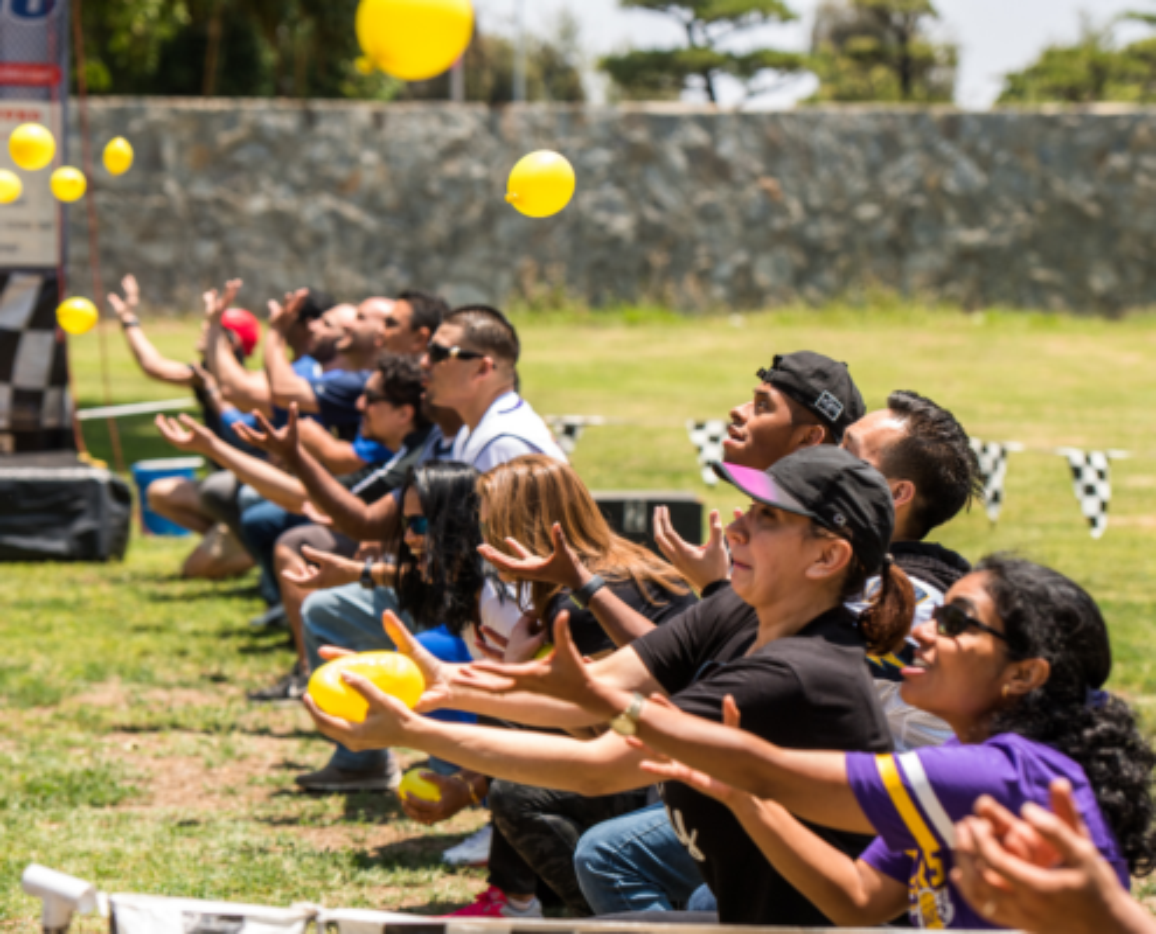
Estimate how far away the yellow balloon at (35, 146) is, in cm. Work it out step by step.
Edges: (32, 121), (32, 170)
Real size ~ 25.7 cm
Size in the image = 170 - 121 = 49 px
Focal length ~ 2710 px
Depth = focal length * real size / size in the image = 2710 * 25.7 / 49 = 1421.4 cm
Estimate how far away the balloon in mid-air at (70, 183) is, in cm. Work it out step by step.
Edges: (49, 183), (86, 183)
Real size ~ 20.9 cm
Size in the image = 86 - 49 = 37 px
Depth = focal length * real size / size in the image = 2710 * 20.9 / 37 = 1530.8 cm
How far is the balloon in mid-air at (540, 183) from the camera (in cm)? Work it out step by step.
Edges: (507, 183), (575, 183)
Real size ~ 22.5 cm
Size in the image = 575 - 507 = 68 px
Depth = focal length * real size / size in the image = 2710 * 22.5 / 68 = 896.7 cm
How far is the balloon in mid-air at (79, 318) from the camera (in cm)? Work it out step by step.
Edges: (55, 314), (98, 314)
Real size ~ 25.3 cm
Size in the image = 98 - 55 = 43 px
Depth = focal length * real size / size in the image = 2710 * 25.3 / 43 = 1594.5 cm
